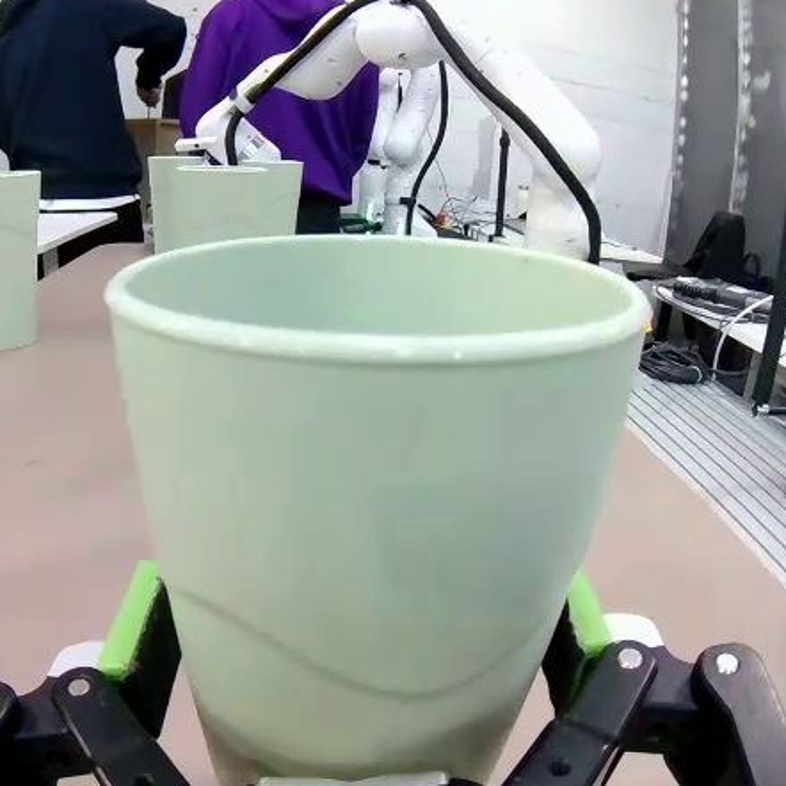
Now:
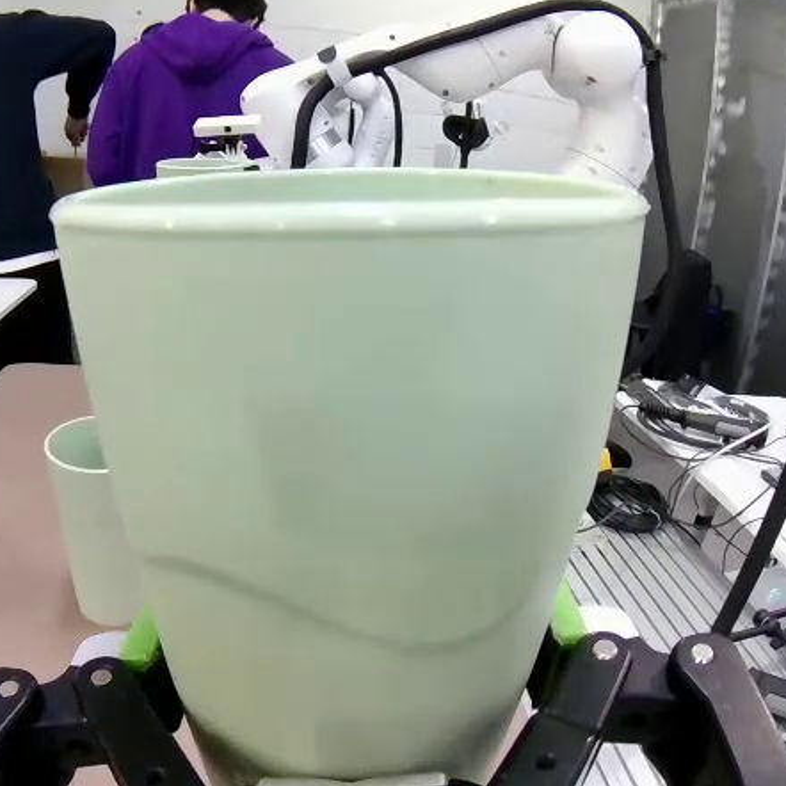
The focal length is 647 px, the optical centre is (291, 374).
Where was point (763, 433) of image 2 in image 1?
out of view
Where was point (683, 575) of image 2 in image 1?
[726, 410]
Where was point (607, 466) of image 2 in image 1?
[647, 331]
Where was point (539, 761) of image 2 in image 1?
on the gripper
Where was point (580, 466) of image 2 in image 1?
on the gripper
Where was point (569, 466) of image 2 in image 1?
on the gripper
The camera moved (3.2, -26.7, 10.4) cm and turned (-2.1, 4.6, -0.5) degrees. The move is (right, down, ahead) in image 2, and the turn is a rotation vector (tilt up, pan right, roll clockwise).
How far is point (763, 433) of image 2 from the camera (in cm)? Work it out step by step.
Same point in image 1: out of view, so can't triangulate
Estimated depth ≈ 98.6 cm
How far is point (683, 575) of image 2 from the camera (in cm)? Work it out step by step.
Same point in image 1: (726, 410)
Lens distortion: too large to triangulate
Estimated depth ≈ 80.0 cm
